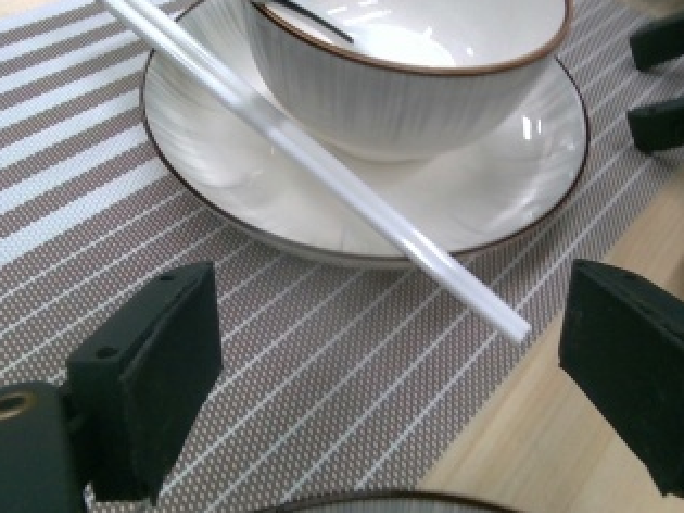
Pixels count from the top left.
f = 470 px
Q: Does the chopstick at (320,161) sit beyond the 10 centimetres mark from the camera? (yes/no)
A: Yes
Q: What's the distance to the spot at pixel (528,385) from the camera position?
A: 16.0 centimetres
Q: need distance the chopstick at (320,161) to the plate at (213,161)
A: 5.6 centimetres
